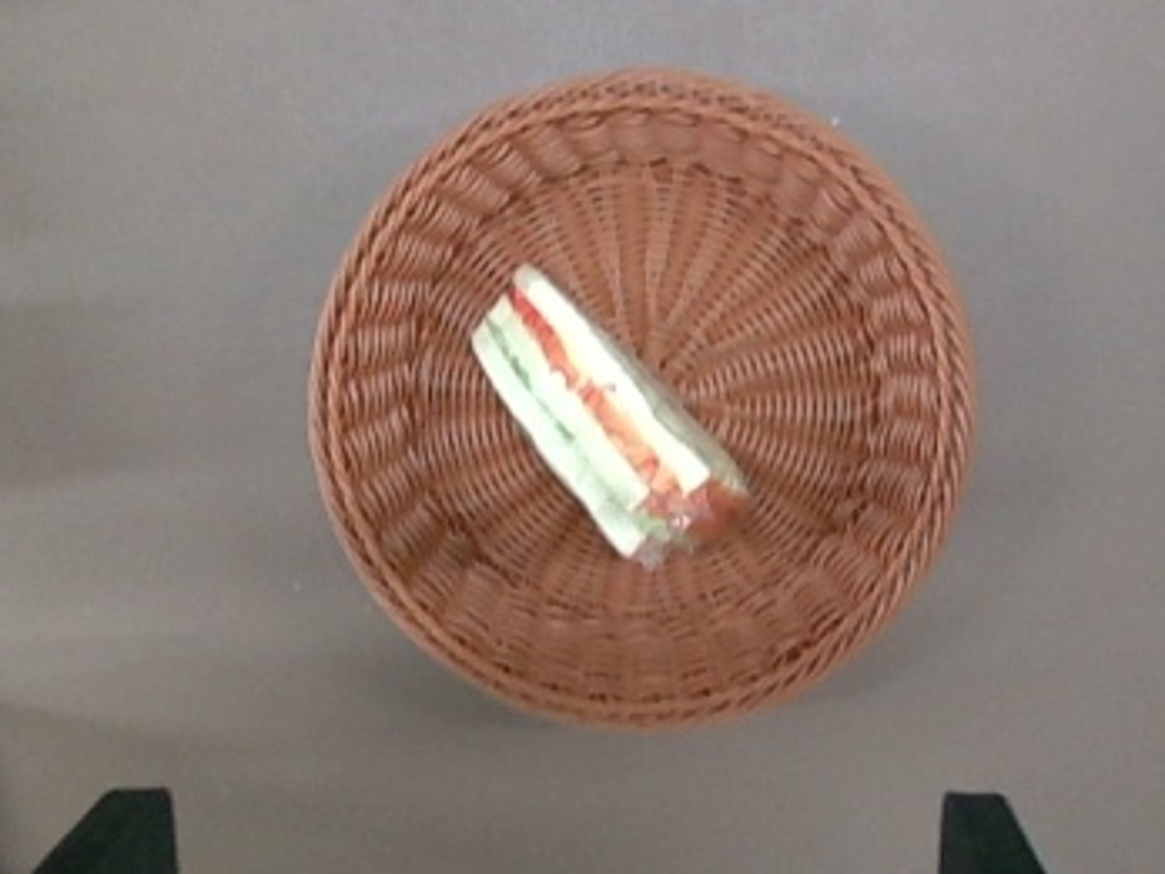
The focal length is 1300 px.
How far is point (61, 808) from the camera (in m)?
0.652
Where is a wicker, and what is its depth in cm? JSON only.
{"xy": [825, 229], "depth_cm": 59.3}
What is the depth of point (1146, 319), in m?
0.629
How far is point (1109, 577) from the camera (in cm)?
64.5
